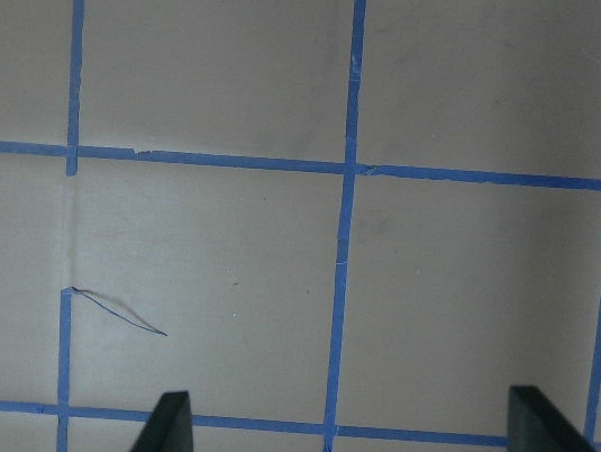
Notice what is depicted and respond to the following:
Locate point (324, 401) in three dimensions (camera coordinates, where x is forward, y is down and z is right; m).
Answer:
(0.482, 0.161, 0.022)

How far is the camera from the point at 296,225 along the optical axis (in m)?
0.465

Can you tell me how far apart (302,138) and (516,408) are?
1.130ft

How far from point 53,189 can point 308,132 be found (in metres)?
0.232

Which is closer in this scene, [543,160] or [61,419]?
[543,160]

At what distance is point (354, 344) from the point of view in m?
0.476

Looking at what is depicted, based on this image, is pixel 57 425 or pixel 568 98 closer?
pixel 568 98

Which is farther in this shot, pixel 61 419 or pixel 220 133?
pixel 61 419

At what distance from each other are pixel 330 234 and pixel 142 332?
0.634 feet

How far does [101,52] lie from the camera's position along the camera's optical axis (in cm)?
45.2

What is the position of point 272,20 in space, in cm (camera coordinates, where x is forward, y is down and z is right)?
(44.5, -17.6, -2.4)

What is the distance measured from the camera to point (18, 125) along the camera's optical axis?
0.461 m

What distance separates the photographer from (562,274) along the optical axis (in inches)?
18.27

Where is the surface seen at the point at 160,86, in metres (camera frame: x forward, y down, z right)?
(0.454, -0.122, -0.122)

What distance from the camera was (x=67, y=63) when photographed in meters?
0.454

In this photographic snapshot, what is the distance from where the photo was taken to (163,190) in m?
0.464

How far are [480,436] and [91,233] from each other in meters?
0.399

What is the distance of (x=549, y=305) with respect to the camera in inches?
18.40

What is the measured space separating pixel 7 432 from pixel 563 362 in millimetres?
517

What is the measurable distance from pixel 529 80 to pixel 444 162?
0.331 feet

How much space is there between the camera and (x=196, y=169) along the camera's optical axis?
18.16 inches
